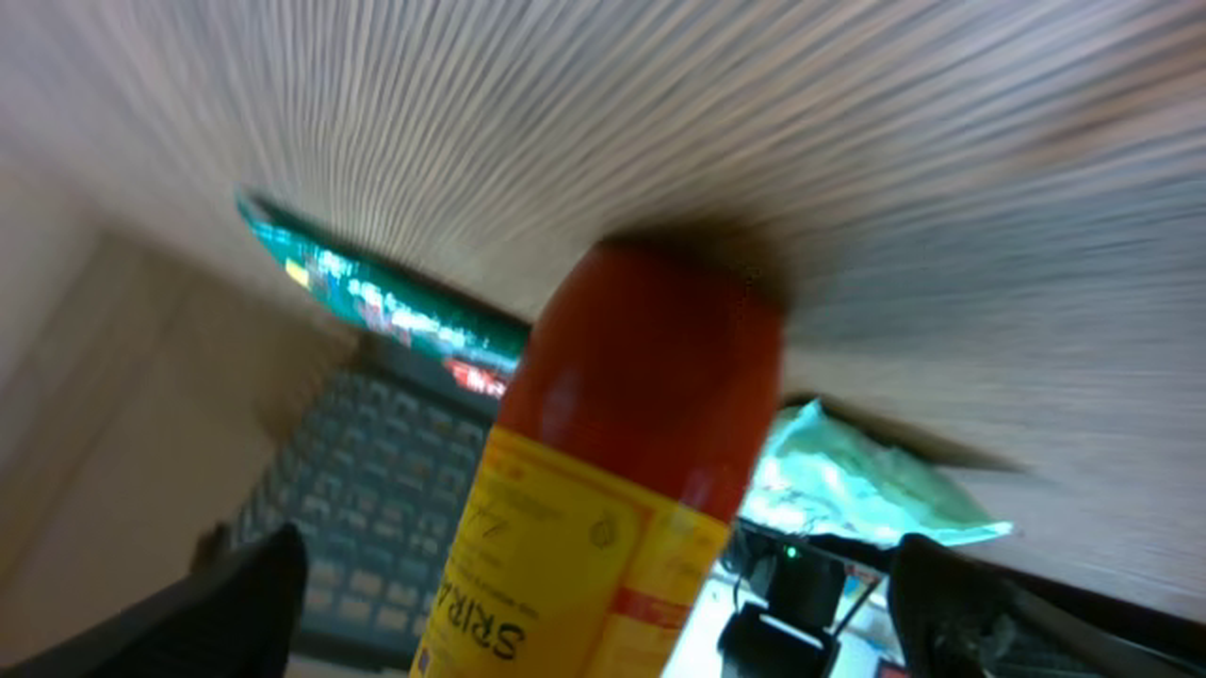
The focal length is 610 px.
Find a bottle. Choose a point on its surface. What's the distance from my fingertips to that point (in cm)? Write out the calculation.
Where the fingertips would meet: at (595, 561), depth ~ 9.5 cm
Bottle: at (643, 394), depth ~ 11.8 cm
Ahead = object depth - fingertip depth = 11.8 - 9.5 = 2.3 cm
Right of the fingertips ~ 0.9 cm
Down from the fingertips ~ -2.4 cm
Straight-line distance = sqrt(ahead**2 + right**2 + down**2) = sqrt(2.3**2 + 0.9**2 + (-2.4)**2) = 3.4 cm
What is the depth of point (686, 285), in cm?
12.5
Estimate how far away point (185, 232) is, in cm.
47.2
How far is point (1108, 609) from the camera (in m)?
0.331
